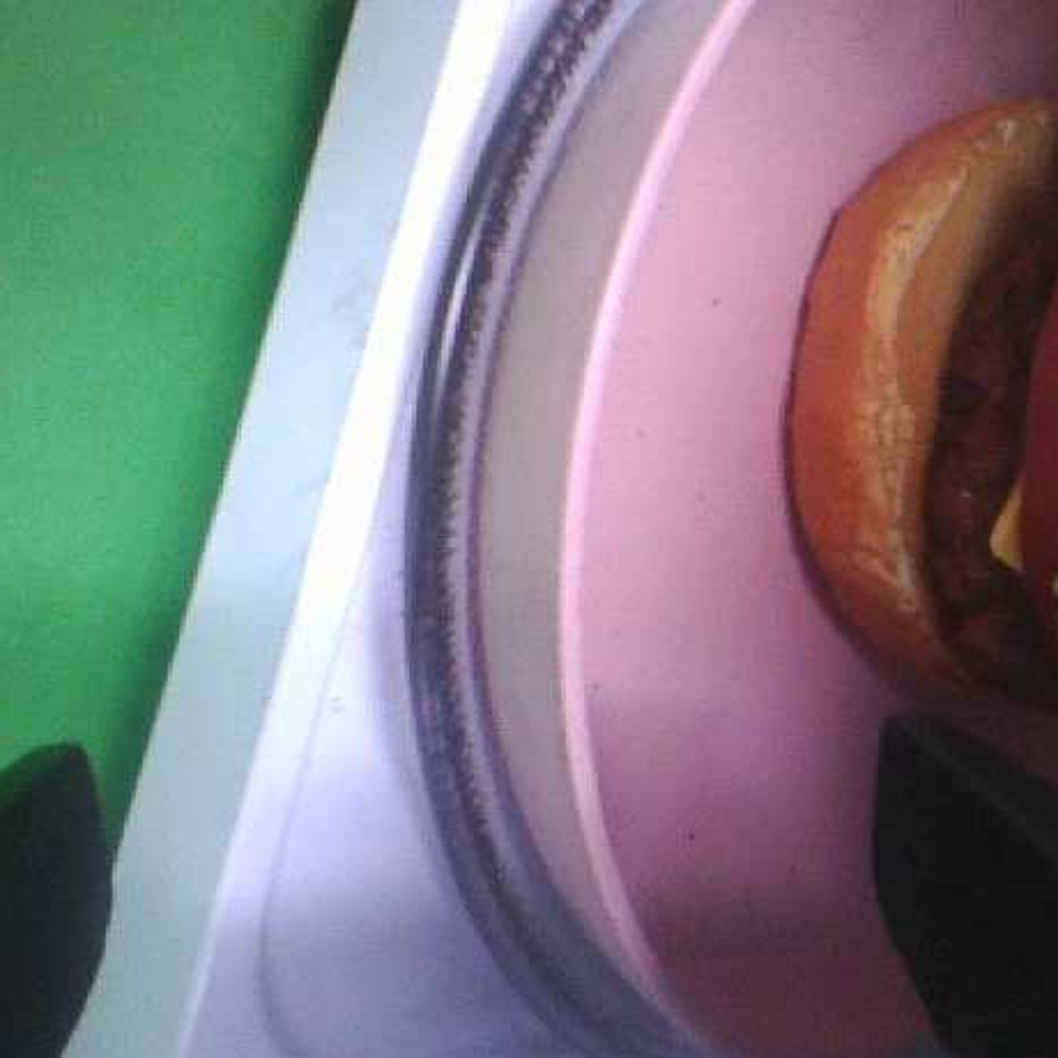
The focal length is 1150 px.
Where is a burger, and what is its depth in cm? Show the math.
Pixel: (997, 426)
Endpoints: (998, 104), (998, 691)
Size in pixels = 691 - 104 = 587 px
True size ≈ 10.1 cm
Distance from the camera = focal length × true size / size in pixels = 1150 × 10.1 / 587 = 19.8 cm
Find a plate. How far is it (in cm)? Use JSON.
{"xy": [649, 707], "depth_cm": 19.1}
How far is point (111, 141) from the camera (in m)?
0.18
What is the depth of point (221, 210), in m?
0.19
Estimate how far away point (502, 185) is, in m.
0.16
